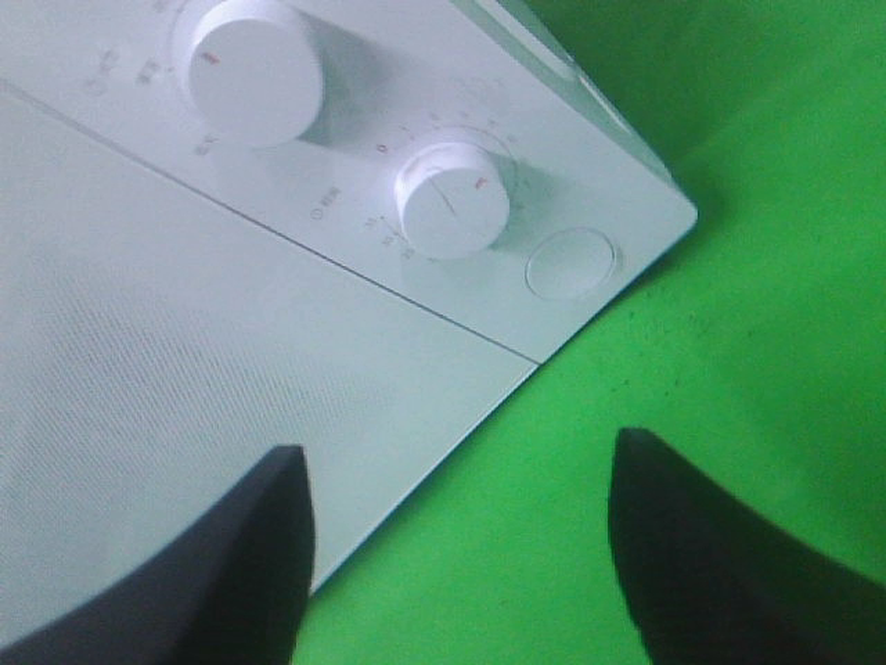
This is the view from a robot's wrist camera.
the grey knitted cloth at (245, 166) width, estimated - No grey knitted cloth in this image.
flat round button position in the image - (568, 262)
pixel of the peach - Not visible.
